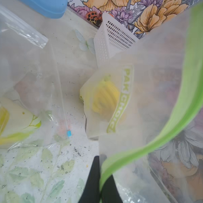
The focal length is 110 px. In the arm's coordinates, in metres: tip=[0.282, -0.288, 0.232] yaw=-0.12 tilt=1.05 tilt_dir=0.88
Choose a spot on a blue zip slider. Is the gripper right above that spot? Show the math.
Blue zip slider: pixel (68, 133)
Spot straight below the gripper: (30, 150)
Error right in the picture ≈ 0.088 m
Error up in the picture ≈ 0.038 m
Picture right, in the arm's axes = (cos(yaw), sin(yaw)) = (cos(-0.12), sin(-0.12)) = (0.993, -0.120)
Picture up, in the arm's axes = (-sin(yaw), cos(yaw)) = (0.120, 0.993)
Move = error right × picture right + error up × picture up = 0.088 × (0.993, -0.120) + 0.038 × (0.120, 0.993) = (0.092, 0.027) m
Target = tip + move = (0.282, -0.288) + (0.092, 0.027) = (0.374, -0.261) m
Distance to move = √(0.092² + 0.027²) = 0.096 m
Lined up (within 0.02 m)? 0.096 ≥ 0.02, so no
